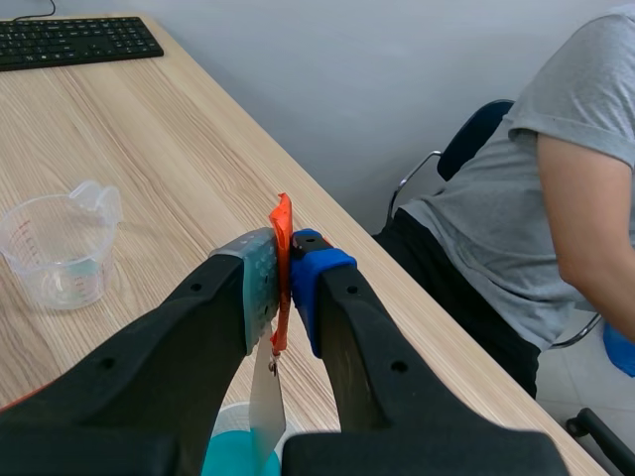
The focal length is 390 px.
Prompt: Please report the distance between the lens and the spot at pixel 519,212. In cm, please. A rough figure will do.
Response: About 68cm

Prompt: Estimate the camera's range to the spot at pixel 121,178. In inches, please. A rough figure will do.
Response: About 20in

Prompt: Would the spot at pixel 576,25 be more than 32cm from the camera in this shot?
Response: Yes

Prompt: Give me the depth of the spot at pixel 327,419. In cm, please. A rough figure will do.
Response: About 39cm

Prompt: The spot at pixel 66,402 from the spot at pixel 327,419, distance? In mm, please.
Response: About 377mm

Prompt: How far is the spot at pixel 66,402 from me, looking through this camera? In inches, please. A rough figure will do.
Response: About 2in

